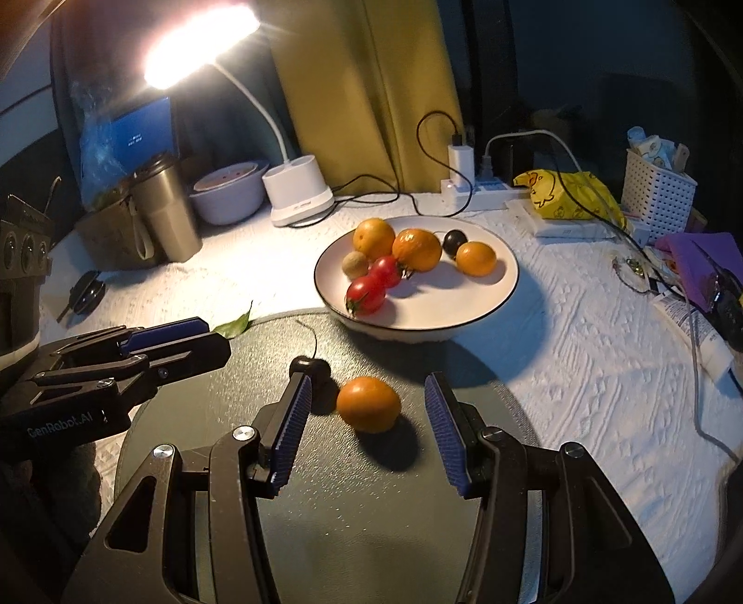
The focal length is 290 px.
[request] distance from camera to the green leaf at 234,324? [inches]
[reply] 10.1 inches
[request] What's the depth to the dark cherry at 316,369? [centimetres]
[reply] 18.0 centimetres
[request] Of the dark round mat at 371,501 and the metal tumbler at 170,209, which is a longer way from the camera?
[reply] The metal tumbler
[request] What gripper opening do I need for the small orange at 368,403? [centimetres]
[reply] 3.6 centimetres
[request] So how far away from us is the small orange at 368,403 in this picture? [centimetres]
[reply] 14.7 centimetres
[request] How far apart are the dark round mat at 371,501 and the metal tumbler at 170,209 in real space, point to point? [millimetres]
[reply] 421 millimetres
